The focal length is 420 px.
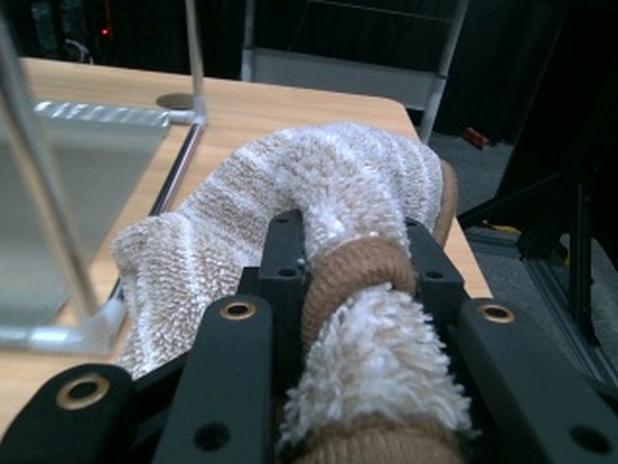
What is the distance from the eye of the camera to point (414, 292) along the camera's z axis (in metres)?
0.08

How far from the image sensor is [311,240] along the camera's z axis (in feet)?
0.30

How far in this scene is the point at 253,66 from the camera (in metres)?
1.61

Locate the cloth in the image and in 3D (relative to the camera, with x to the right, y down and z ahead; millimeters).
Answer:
[335,182], at (6, -12, 103)

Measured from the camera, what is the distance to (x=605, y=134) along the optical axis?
1074 mm

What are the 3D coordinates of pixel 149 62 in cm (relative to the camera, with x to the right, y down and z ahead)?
(-63.4, -67.2, 166.1)

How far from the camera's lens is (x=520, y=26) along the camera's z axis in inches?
68.86

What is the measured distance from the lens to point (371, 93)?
1.65m

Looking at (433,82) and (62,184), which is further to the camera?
(433,82)

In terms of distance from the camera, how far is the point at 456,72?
1888 millimetres

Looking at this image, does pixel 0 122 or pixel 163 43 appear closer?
pixel 0 122

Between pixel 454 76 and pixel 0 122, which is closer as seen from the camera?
pixel 0 122

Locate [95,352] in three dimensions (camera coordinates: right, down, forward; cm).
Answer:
(-9.8, 5.5, 19.1)

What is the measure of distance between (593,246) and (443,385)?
62.50 inches

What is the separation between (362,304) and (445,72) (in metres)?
1.66

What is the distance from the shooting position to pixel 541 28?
1.75 metres

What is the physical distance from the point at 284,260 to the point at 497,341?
0.135 feet

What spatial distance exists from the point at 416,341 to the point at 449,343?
13 mm
